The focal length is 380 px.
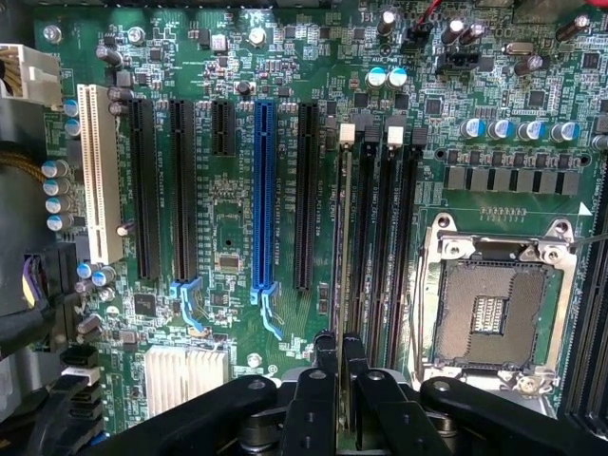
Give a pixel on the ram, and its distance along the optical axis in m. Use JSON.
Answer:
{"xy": [342, 246], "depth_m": 0.185}

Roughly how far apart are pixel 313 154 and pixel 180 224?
7.4cm

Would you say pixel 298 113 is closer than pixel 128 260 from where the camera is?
Yes

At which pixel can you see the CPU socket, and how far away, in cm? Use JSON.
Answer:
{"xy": [494, 304], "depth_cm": 18.8}

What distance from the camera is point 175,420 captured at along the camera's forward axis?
8.3 cm

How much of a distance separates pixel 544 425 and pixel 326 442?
0.05 meters

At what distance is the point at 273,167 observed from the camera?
179 mm

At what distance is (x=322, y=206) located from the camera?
0.19m

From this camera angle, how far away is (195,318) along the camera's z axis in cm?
20.3

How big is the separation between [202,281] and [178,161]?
0.06 m

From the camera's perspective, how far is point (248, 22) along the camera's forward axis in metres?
0.17

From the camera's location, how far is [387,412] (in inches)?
3.37

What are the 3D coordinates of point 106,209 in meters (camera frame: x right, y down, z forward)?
(-0.096, -0.011, 0.182)

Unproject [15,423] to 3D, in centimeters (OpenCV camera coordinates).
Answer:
(-16.5, 11.0, 21.2)

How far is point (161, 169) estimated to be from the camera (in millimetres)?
188

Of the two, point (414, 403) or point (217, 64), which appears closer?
point (414, 403)

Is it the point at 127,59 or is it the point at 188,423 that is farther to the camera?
the point at 127,59

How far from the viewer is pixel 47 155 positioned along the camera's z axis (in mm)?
190

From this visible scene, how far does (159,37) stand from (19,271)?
0.14m
